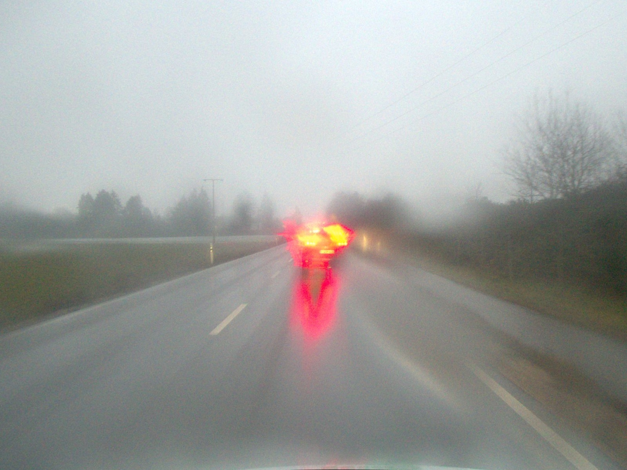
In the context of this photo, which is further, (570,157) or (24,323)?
(570,157)

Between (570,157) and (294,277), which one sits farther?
(570,157)

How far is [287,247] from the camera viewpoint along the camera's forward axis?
21361 millimetres

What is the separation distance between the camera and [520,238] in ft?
84.1

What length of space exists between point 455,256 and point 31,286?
23.6 meters

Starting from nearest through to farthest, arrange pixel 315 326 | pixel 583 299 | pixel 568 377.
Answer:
pixel 568 377
pixel 583 299
pixel 315 326

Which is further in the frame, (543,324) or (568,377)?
(543,324)

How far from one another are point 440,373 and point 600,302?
10106 mm

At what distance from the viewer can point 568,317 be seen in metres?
13.5

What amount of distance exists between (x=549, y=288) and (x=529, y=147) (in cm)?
959

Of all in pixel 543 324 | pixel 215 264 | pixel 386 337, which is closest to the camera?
pixel 386 337

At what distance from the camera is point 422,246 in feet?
157

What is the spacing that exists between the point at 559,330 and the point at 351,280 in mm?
10304

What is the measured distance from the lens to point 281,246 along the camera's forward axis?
70.3ft

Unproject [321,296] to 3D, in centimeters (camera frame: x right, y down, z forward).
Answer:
(29, 198, 2146)

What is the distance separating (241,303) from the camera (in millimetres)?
13452

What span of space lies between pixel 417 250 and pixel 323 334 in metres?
27.8

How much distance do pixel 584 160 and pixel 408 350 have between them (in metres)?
26.1

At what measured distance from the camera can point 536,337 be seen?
1077 cm

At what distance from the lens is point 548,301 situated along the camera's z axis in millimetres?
16188

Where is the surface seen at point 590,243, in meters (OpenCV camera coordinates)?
(8.13, 0.23, 18.27)

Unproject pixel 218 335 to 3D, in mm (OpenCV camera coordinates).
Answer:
(-1457, 1474, 9787)

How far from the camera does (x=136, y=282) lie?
21.1 m
